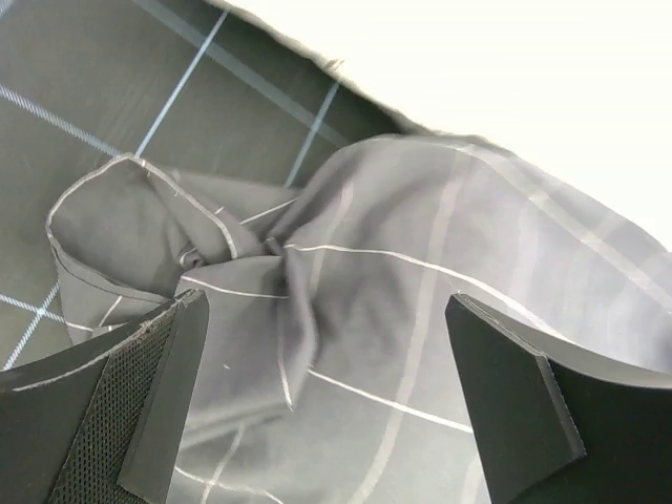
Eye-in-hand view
Are my fingertips within 5.5 centimeters of the fabric located at [328, 399]? Answer: Nope.
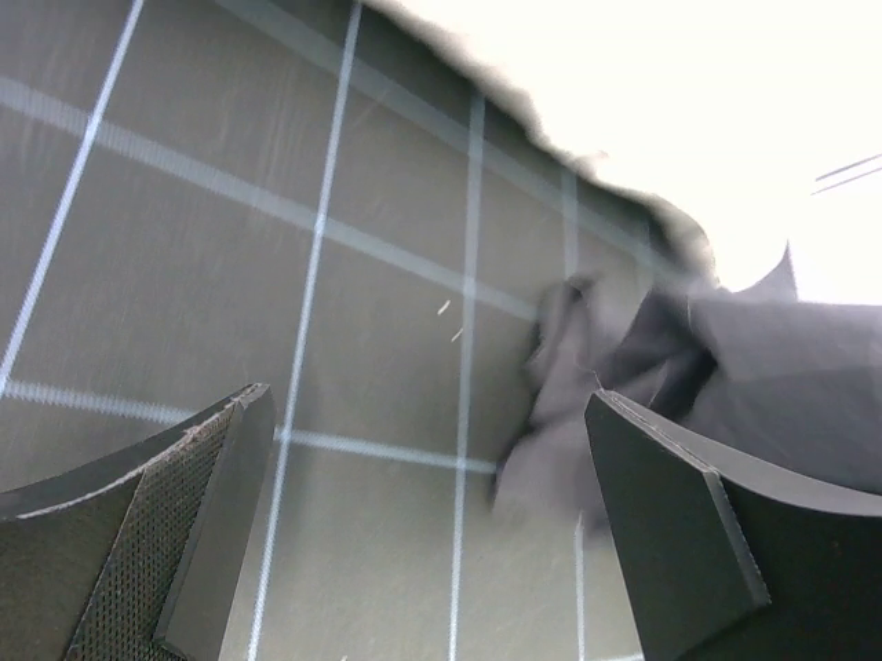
Are my fingertips within 8 centimeters of the fabric located at [769, 372]? Answer: Nope.
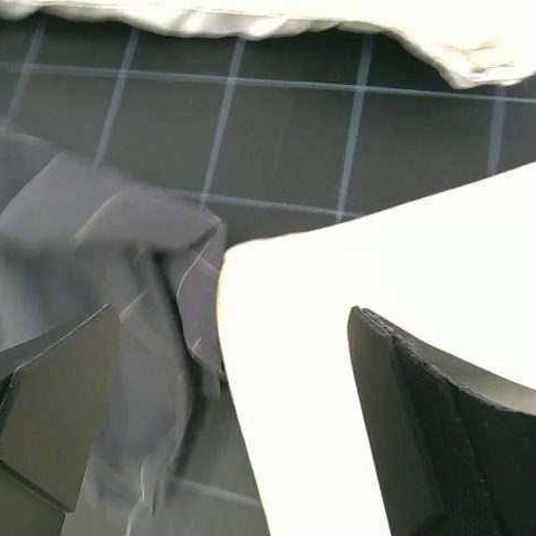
Are my fingertips within 10 centimeters of the pillow located at [480, 41]? Answer: Nope.
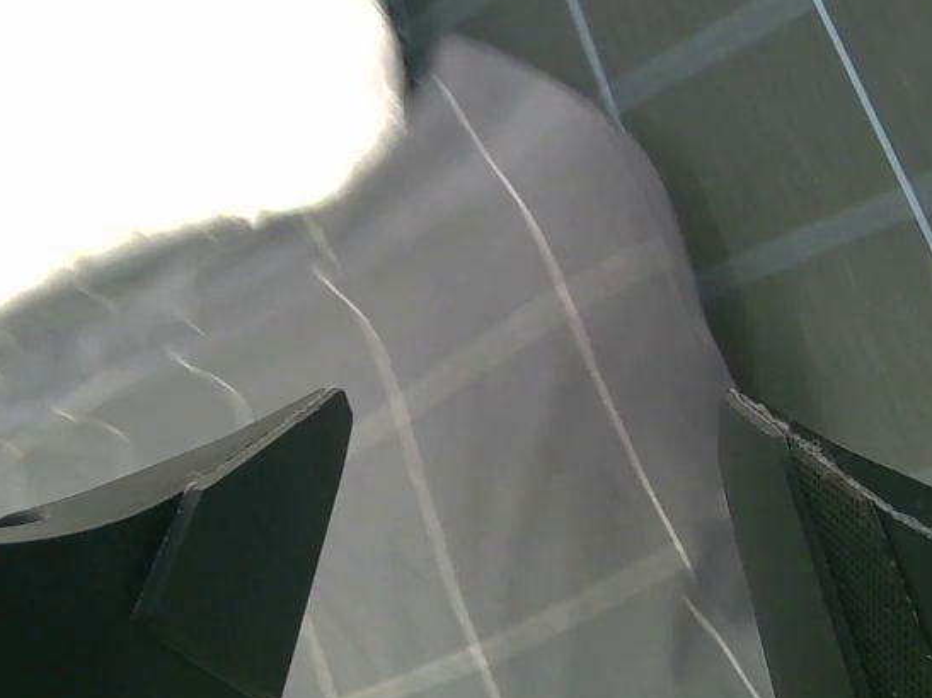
Are my fingertips within 30 centimeters of the fabric located at [532, 574]? Answer: Yep.
